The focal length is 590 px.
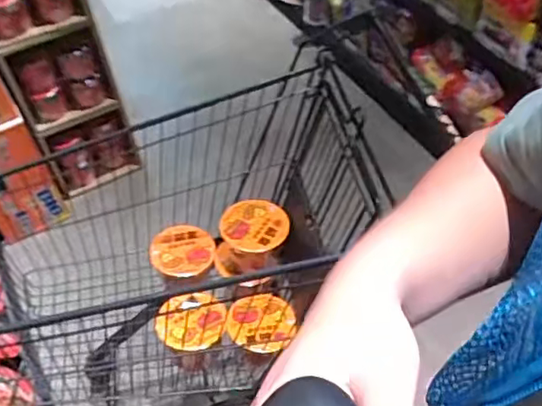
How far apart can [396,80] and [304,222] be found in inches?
38.09

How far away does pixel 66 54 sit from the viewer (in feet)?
5.391

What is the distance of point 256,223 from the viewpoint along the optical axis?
3.743 ft

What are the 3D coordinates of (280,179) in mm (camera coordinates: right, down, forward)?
(22, -48, 1281)

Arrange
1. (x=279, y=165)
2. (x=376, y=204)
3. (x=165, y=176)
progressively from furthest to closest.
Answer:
(x=165, y=176) → (x=279, y=165) → (x=376, y=204)

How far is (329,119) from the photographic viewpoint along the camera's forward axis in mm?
994

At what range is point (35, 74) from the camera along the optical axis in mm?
1670

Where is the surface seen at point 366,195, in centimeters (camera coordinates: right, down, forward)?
(14.1, -0.9, 86.8)

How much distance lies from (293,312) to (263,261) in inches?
4.60

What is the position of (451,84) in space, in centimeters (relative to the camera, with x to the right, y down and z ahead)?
(53.5, -34.9, 176.8)

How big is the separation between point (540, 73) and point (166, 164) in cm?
106.6

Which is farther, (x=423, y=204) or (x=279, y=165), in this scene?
(x=279, y=165)

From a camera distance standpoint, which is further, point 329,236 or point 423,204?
point 329,236

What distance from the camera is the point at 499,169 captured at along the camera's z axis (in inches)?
15.32

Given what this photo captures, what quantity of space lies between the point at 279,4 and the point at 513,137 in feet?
6.747

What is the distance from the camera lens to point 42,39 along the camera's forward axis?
1552 millimetres

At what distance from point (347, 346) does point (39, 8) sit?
5.368ft

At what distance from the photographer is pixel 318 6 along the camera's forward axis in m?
2.187

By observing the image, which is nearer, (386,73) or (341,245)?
(341,245)

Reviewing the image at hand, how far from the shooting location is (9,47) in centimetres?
156.7

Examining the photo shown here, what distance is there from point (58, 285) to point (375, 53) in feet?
4.036

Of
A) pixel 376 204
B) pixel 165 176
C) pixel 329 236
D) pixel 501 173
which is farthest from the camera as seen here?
pixel 165 176

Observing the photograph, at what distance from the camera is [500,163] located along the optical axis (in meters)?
0.389
